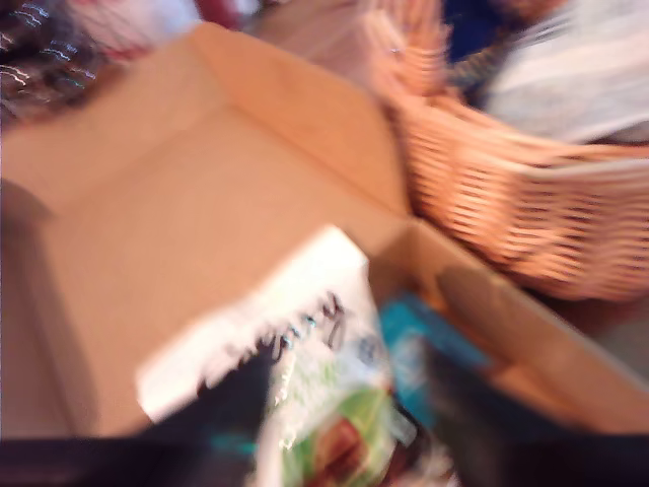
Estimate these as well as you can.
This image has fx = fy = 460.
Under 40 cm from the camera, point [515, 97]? Yes.
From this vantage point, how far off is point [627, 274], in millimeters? About 226 mm.
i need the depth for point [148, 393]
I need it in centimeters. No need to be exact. About 21 cm.
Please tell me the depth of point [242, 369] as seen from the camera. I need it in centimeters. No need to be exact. About 11 cm.
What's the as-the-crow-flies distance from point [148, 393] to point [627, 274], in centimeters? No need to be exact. About 23 cm.
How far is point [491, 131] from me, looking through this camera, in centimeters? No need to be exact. About 19 cm.
